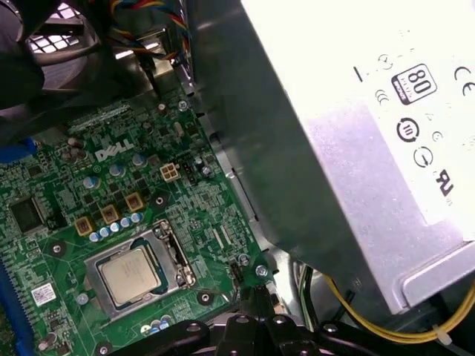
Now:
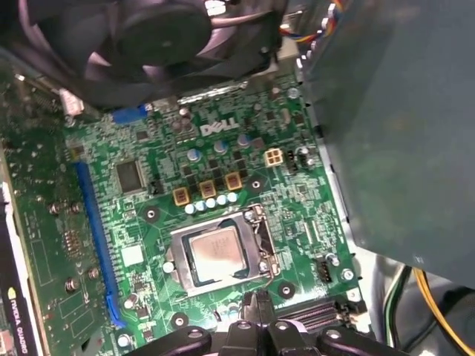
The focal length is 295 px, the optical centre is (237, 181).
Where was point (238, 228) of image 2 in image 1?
[150, 245]
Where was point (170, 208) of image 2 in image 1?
[76, 239]
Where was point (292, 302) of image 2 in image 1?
[212, 308]
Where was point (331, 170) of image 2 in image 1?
[232, 174]
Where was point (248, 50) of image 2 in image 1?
[102, 78]
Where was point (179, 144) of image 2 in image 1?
[76, 174]
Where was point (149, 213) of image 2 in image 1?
[55, 248]
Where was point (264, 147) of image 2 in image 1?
[160, 164]
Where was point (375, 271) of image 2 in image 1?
[291, 262]
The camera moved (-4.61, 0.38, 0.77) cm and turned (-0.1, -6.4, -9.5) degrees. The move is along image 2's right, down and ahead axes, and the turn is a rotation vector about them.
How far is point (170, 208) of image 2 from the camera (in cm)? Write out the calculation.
Same point in image 1: (76, 239)
Lens distortion: small
With the camera's turn undone = (76, 239) rotated by (0.1, 6.4, 9.5) degrees = (110, 212)
Disparity in x = 110 - 170 = -60 px
Pixels from centre = 110 - 237 = -127 px
Depth = (focal length * move right - pixels from centre * move ahead) / disparity = (295 * (-4.61) - (-127) * 0.77) / (-60) = (-1359.95 - (-97.79)) / (-60) = -1262.16 / (-60) = 21.0 cm
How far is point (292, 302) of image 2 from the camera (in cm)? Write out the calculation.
Same point in image 1: (212, 308)
Lens distortion: small
With the camera's turn undone = (212, 308) rotated by (0.1, 6.4, 9.5) degrees = (224, 303)
Disparity in x = 224 - 292 = -68 px
Pixels from centre = 224 - 237 = -13 px
Depth = (focal length * move right - pixels from centre * move ahead) / disparity = (295 * (-4.61) - (-13) * 0.77) / (-68) = (-1359.95 - (-10.01)) / (-68) = -1349.94 / (-68) = 19.9 cm
